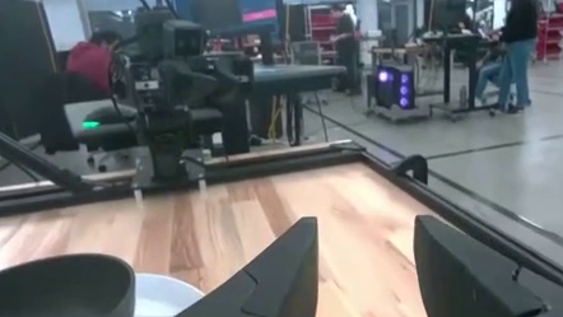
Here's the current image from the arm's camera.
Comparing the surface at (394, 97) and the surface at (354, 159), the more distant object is the surface at (394, 97).
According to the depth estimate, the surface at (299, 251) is 8.2 centimetres from the camera.
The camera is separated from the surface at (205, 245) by 54.9 centimetres.
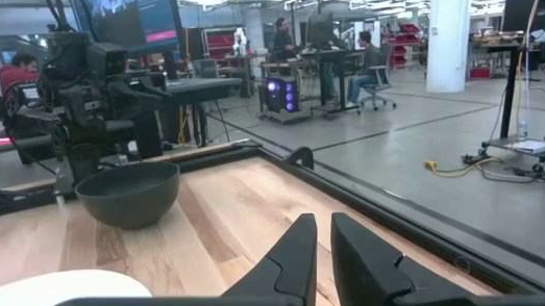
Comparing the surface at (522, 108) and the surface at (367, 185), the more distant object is the surface at (522, 108).
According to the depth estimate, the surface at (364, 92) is 542.3 centimetres from the camera.
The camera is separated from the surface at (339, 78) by 496.4 centimetres.
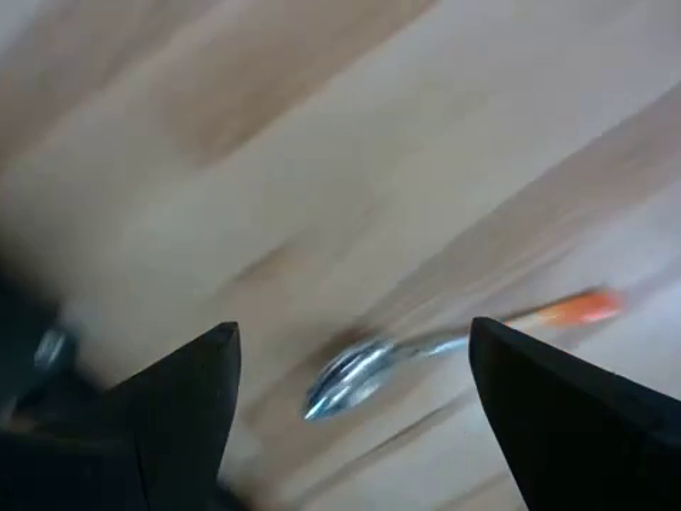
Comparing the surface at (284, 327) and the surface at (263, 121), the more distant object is the surface at (284, 327).
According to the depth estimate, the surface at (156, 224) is 18.4 centimetres from the camera.
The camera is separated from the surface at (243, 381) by 22.7 centimetres.
